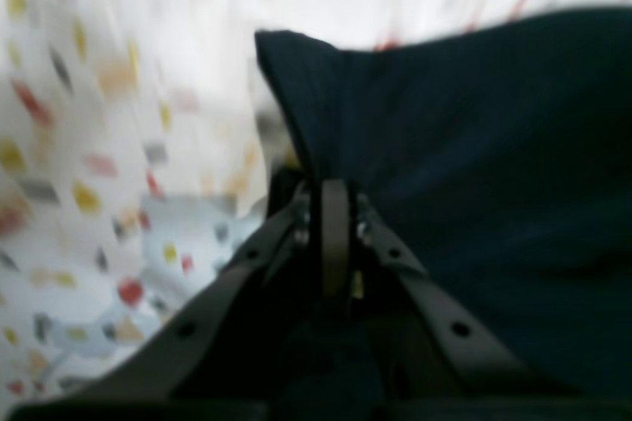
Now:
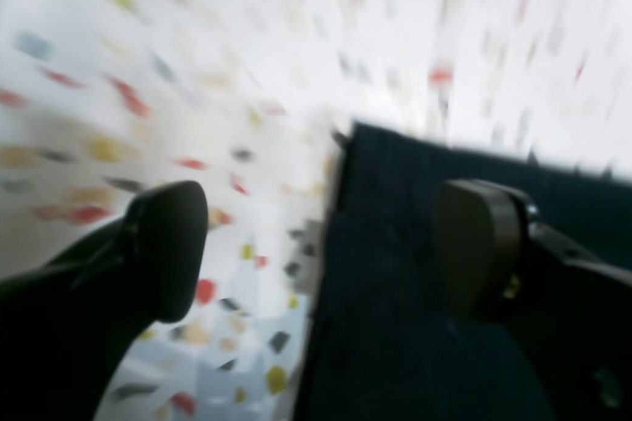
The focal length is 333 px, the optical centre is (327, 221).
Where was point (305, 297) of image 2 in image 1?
hidden
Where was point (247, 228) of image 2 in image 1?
[164, 234]
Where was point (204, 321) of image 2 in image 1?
[139, 329]
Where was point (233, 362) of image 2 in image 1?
hidden
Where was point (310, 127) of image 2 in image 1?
[218, 110]
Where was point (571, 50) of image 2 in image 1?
out of view
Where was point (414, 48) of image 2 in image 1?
out of view
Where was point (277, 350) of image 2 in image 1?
hidden
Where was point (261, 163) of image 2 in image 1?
[168, 160]
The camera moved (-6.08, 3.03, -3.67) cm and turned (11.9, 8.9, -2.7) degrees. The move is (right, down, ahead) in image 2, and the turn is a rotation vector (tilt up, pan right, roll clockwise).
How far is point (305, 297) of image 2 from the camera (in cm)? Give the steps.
Match in image 1: hidden, so can't triangulate
Depth ≈ 18.6 cm
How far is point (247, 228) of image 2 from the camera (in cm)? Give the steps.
Match in image 1: (164, 234)
Lens distortion: small
Corrected for the turn = (164, 234) rotated by (-11.9, -8.9, 2.7) degrees = (85, 300)
Shift in x = 85 − 247 = -162 px
Pixels from centre = 85 − 327 = -242 px
Depth = (focal length × move right − pixels from centre × move ahead) / shift = (333 × (-6.08) − (-242) × (-3.67)) / (-162) = (-2024.64 − 888.14) / (-162) = -2912.78 / (-162) = 18.0 cm
